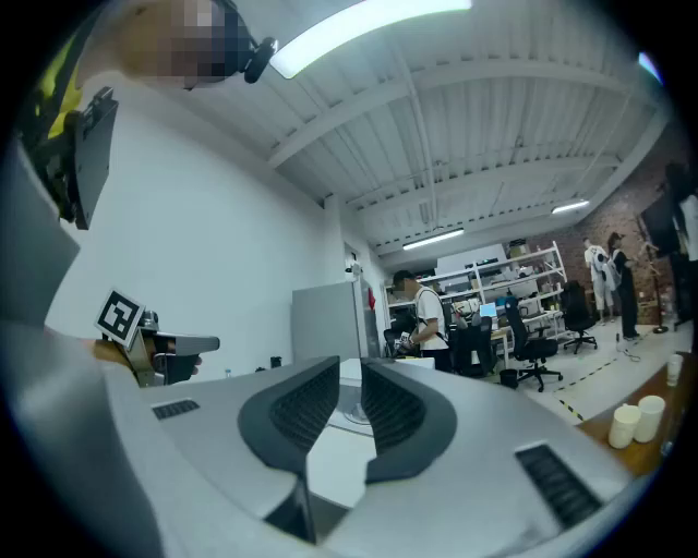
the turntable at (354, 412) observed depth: 609 mm
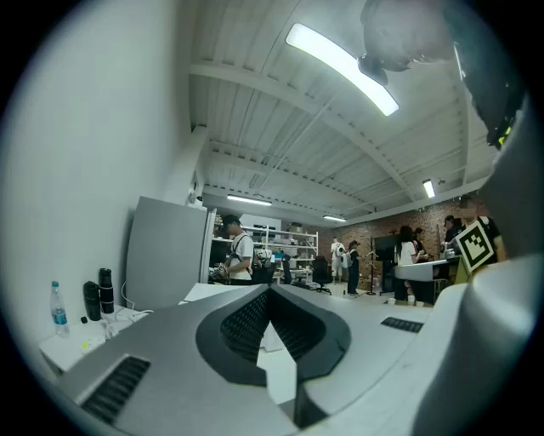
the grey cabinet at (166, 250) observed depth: 670 mm
